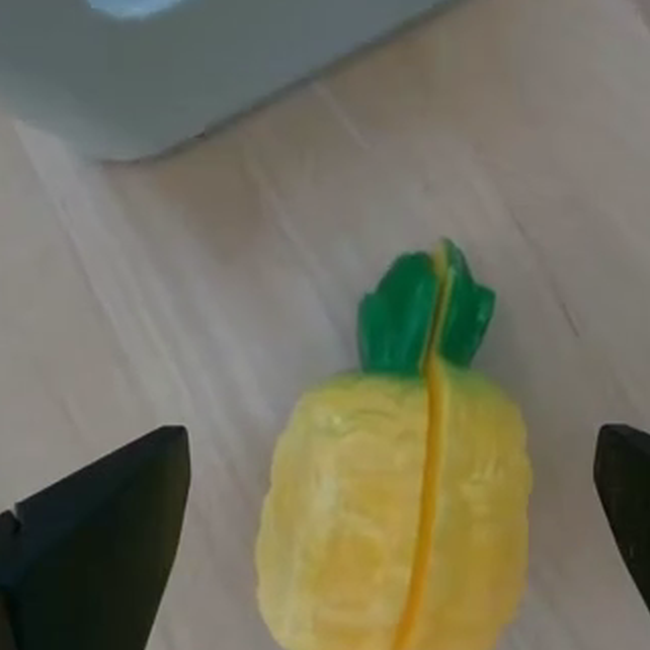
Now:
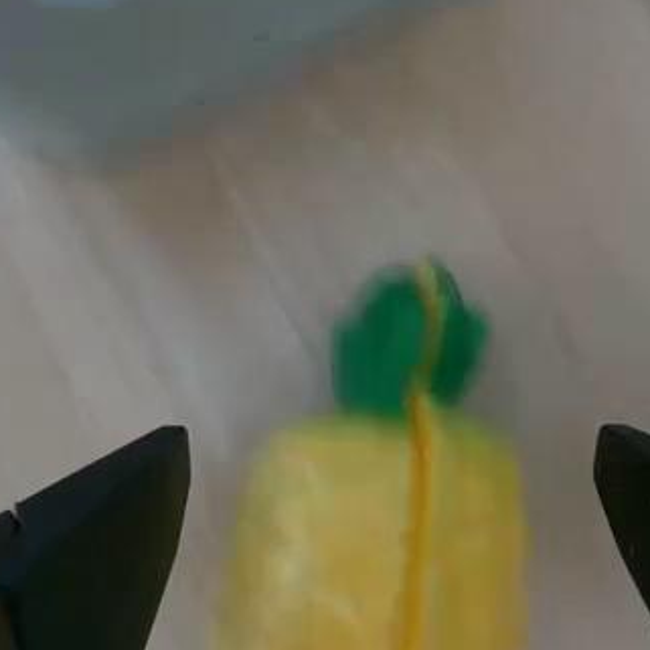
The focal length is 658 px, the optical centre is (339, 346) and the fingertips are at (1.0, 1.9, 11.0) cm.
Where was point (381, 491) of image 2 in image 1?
[400, 435]
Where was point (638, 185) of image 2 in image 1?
[635, 174]
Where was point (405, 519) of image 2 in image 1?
[422, 457]
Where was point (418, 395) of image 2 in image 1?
[431, 358]
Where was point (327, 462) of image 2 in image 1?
[352, 412]
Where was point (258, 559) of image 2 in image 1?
[295, 493]
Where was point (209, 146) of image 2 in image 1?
[242, 142]
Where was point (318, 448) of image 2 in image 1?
[344, 401]
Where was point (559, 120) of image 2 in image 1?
[562, 114]
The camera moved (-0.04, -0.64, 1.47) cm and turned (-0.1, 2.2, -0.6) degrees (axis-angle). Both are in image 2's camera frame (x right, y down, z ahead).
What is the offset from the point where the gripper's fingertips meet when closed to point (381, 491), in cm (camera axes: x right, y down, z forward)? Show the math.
Match in image 1: (400, 435)
Lens distortion: small
Without the rotation = (400, 435) rotated by (0.1, -2.2, 0.6) degrees = (374, 434)
Parallax in y = 434 - 491 = -57 px
Pixels from centre = 434 - 346 = 88 px
Depth = (focal length * move down - pixels from centre * move ahead) / parallax = (658 * (-0.64) - 88 * 1.47) / (-57) = (-421.12 - 129.36) / (-57) = -550.48 / (-57) = 9.7 cm
Right of the camera = (x - centre x) * depth / focal length = (381 - 339) * 9.7 / 658 = 0.6 cm
Down from the camera = (y - centre y) * depth / focal length = (491 - 346) * 9.7 / 658 = 2.1 cm
Offset = (right, down, depth) - fingertips = (0.6, 2.1, 9.7) - (1.0, 1.9, 11.0) = (-0.4, 0.2, -1.3) cm
Between the fingers? yes
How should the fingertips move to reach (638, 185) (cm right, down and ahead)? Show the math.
Match in image 1: (635, 174)
Lens distortion: small
Without the rotation = (635, 174) rotated by (0.1, -2.2, 0.6) degrees = (607, 179)
Parallax in x = 607 - 638 = -31 px
Pixels from centre = 607 - 339 = 268 px
Depth = (focal length * move right - pixels from centre * move ahead) / parallax = (658 * (-0.04) - 268 * 1.47) / (-31) = (-26.32 - 393.96) / (-31) = -420.28 / (-31) = 13.6 cm
Right of the camera = (x - centre x) * depth / focal length = (638 - 339) * 13.6 / 658 = 6.2 cm
Down from the camera = (y - centre y) * depth / focal length = (185 - 346) * 13.6 / 658 = -3.3 cm
Offset = (right, down, depth) - fingertips = (6.2, -3.3, 13.6) - (1.0, 1.9, 11.0) = (5.2, -5.2, 2.6) cm
Between the fingers? no
